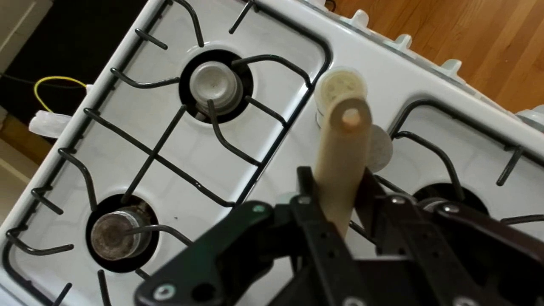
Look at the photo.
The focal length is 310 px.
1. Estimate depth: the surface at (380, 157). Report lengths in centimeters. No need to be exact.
I'd estimate 27 cm.
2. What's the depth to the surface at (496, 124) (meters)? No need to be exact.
0.35 m from the camera.
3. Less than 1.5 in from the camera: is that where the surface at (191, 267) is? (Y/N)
N
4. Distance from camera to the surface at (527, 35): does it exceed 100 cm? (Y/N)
Y
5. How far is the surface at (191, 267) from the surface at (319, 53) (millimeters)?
Approximately 347 mm.
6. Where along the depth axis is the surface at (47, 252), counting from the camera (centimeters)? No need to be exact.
36 cm, roughly.
